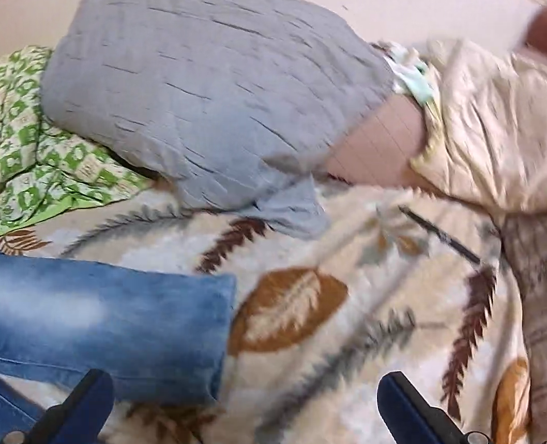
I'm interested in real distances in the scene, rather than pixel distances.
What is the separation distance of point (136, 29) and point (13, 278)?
419 millimetres

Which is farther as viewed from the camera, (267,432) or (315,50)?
(315,50)

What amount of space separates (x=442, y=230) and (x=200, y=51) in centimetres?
44.5

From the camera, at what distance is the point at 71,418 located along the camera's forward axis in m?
0.06

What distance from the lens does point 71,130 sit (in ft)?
1.52

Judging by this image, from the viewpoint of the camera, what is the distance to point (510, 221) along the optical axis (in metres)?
0.44

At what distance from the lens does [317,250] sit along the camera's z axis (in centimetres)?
40.6

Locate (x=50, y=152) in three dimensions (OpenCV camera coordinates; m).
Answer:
(-0.388, -0.144, 0.460)

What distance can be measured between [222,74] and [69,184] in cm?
31.8

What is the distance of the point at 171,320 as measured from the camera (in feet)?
1.00

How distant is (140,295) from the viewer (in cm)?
32.4

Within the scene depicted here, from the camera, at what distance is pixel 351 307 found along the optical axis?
0.35 metres

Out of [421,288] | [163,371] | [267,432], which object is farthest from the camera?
[421,288]

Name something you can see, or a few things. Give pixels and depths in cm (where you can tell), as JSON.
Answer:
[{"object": "grey pillow", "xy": [197, 84], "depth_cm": 39.8}, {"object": "leaf-patterned blanket", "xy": [342, 327], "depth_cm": 32.5}, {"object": "cream pillow", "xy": [507, 130]}]

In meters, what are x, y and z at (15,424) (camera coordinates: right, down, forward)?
(-0.241, 0.179, 0.177)

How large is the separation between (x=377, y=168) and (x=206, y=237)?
31.1 centimetres

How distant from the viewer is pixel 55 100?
443mm

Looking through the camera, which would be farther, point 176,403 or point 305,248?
point 305,248
